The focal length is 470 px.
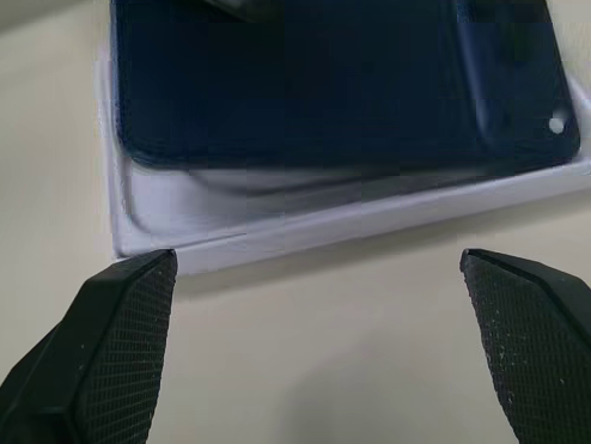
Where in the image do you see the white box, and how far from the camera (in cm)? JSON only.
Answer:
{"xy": [382, 217], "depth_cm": 17.2}

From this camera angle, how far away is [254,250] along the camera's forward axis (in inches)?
6.54

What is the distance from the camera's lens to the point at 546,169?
18.3 centimetres

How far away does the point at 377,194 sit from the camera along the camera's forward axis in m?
0.178

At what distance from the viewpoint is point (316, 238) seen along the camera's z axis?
171 mm

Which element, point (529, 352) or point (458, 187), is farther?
point (458, 187)

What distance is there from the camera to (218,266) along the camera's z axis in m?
0.166

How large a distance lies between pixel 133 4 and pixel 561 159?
0.531ft

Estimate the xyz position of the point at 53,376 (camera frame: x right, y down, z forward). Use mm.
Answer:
(-31, 20, 58)

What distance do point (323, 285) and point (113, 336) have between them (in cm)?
10.5

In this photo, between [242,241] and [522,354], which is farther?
[242,241]

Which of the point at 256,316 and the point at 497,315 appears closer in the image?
the point at 497,315

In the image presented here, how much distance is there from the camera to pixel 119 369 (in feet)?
0.218

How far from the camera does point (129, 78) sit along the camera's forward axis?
0.140 meters

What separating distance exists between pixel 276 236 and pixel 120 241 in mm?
57

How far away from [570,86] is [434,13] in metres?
0.074

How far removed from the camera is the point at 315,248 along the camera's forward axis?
0.171m

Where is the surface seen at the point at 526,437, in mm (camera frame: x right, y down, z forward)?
(38, 35, 77)

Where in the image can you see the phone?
(345, 67)
